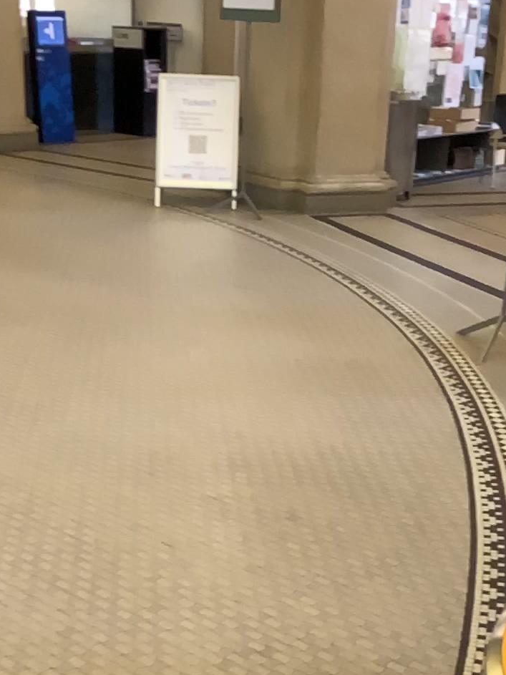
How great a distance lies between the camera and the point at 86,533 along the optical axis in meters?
3.37

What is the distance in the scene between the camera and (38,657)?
2.70 m

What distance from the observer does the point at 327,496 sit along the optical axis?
145 inches

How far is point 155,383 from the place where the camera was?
4732 millimetres

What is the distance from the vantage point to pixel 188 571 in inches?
124

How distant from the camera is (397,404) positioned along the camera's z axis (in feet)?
14.9

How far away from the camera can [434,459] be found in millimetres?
4035
